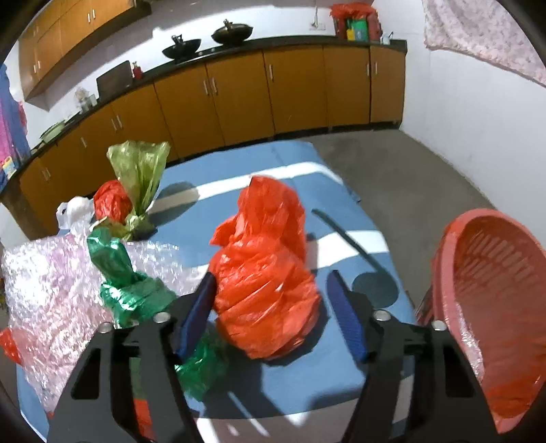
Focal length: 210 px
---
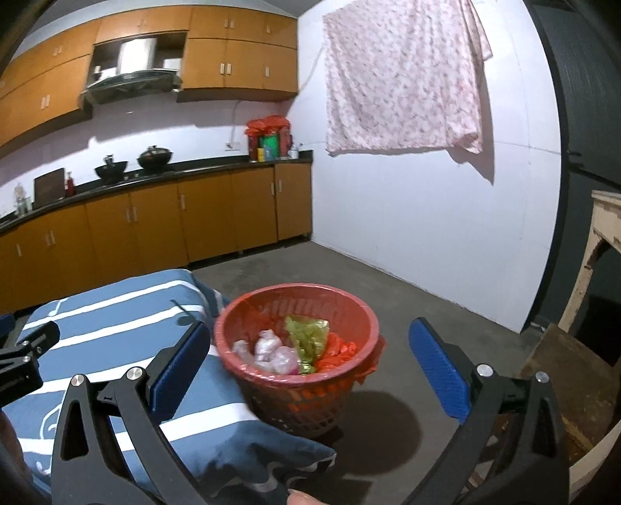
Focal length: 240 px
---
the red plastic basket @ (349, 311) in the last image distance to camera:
48 cm
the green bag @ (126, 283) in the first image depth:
9 cm
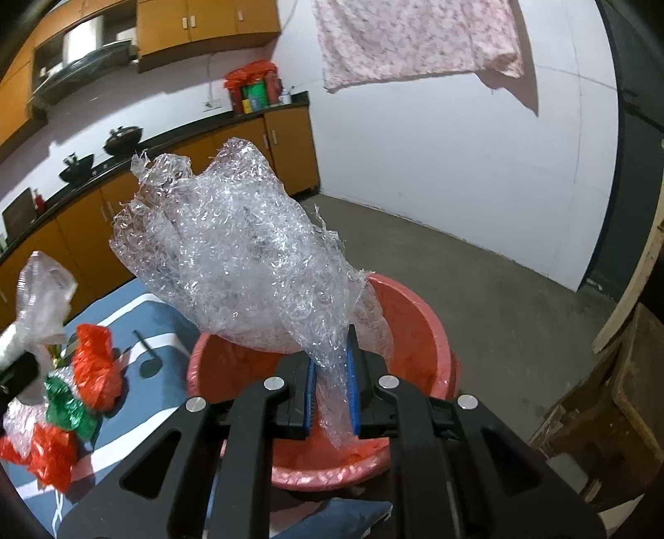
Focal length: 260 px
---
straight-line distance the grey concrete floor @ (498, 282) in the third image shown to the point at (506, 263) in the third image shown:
17 cm
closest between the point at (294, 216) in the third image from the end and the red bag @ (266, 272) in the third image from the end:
the red bag @ (266, 272) in the third image from the end
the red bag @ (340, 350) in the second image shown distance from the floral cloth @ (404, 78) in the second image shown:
148 cm
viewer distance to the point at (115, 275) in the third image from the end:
9 cm
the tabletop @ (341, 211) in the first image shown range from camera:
20 cm
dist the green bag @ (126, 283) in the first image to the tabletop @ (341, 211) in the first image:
19 cm
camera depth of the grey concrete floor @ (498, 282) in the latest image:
95 cm
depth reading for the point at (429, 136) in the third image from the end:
121 cm
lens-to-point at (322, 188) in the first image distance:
23 cm
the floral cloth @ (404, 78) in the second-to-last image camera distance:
107 cm
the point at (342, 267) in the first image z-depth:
15 cm
